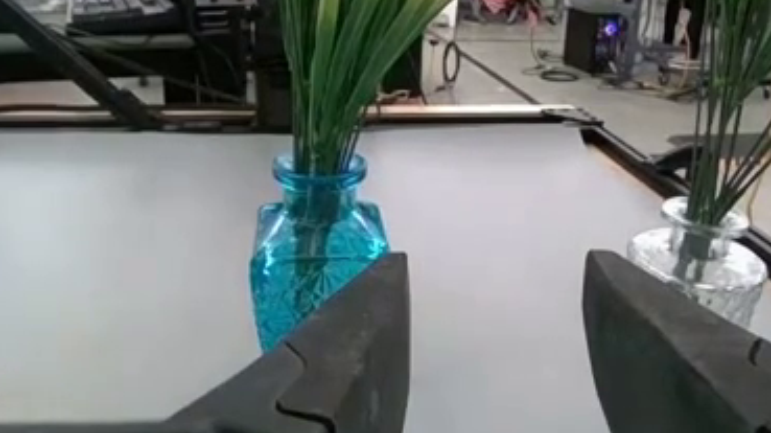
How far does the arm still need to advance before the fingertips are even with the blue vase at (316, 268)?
approximately 18.8 cm
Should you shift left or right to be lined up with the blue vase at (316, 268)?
left
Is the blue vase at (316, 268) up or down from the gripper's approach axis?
down
